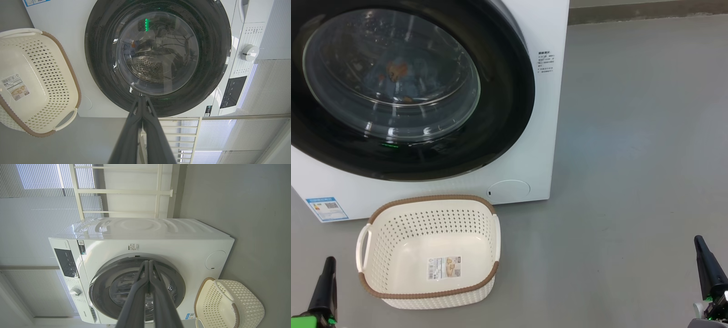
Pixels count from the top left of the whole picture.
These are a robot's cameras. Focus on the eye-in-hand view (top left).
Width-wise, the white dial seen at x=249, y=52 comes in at 4.7 cm.
